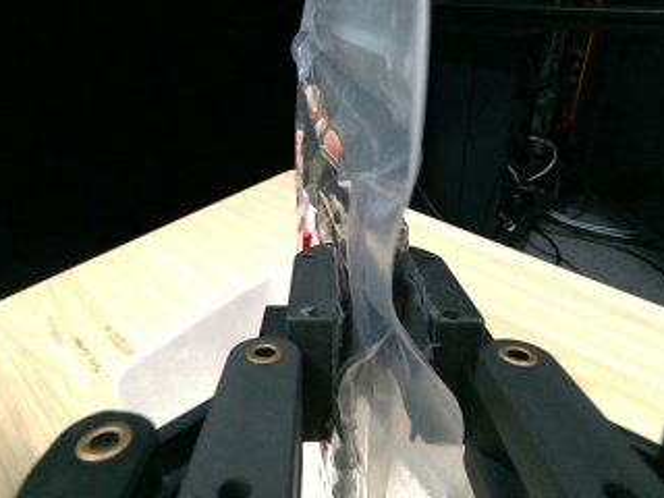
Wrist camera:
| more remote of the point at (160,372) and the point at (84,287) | The point at (84,287). |
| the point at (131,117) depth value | 85 cm. |
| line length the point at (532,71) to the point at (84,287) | 147 cm. |
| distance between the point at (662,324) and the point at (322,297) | 36 cm. |
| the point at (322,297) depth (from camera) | 8 cm. |
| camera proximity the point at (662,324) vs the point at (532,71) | The point at (662,324). |
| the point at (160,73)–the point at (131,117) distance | 10 cm. |
